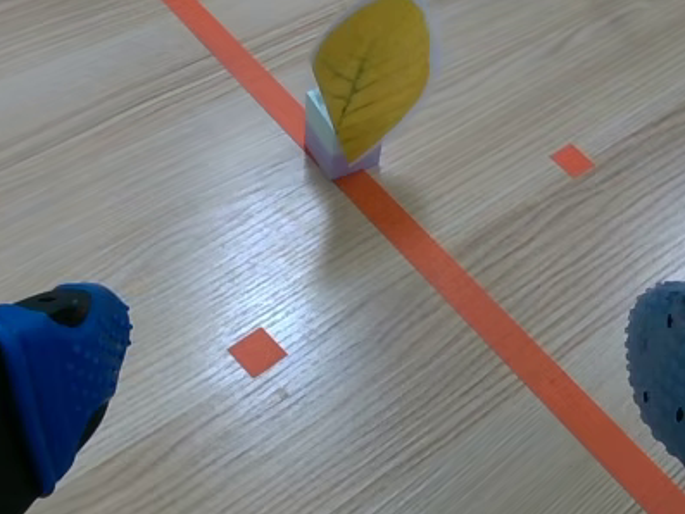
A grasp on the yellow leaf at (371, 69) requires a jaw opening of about 0.06 metres.
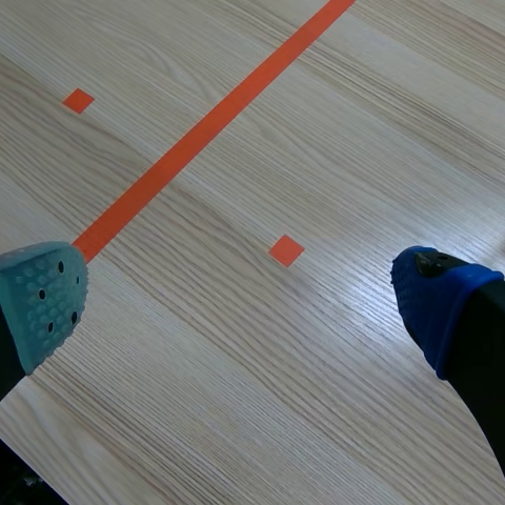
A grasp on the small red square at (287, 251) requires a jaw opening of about 0.02 metres.
